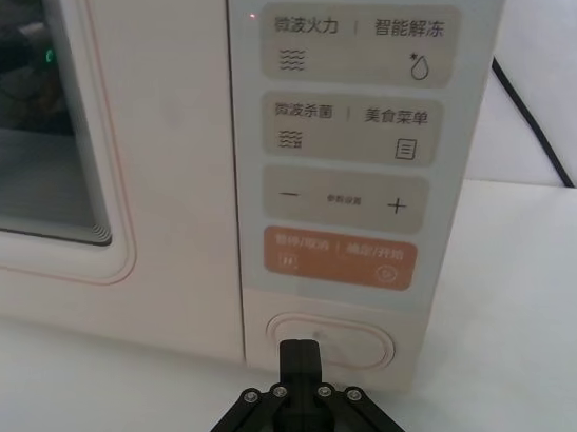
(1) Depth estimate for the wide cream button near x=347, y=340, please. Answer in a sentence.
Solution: The wide cream button near x=347, y=340 has a depth from the camera of 18.5 centimetres.
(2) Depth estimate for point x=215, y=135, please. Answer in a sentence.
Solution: Point x=215, y=135 has a depth from the camera of 14.8 centimetres.
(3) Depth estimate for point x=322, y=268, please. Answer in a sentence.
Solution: Point x=322, y=268 has a depth from the camera of 16.7 centimetres.
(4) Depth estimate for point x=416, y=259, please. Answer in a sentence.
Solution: Point x=416, y=259 has a depth from the camera of 15.7 centimetres.
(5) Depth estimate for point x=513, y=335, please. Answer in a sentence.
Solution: Point x=513, y=335 has a depth from the camera of 25.3 centimetres.
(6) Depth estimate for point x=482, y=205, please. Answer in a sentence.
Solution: Point x=482, y=205 has a depth from the camera of 39.1 centimetres.
